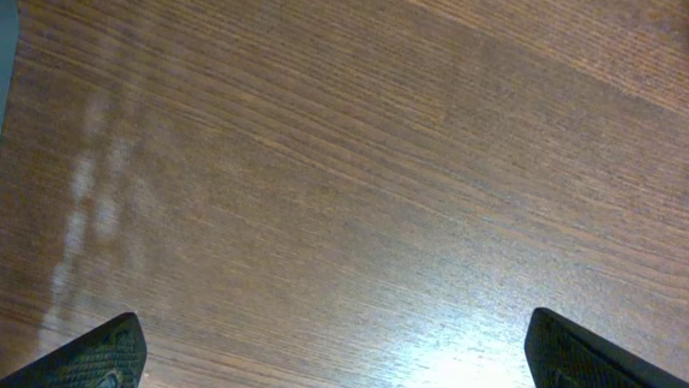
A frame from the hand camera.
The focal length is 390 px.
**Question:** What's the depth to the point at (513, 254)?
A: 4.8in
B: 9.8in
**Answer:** B

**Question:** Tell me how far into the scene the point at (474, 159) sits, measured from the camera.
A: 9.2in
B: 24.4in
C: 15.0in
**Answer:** A

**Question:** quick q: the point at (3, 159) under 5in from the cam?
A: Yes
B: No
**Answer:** B

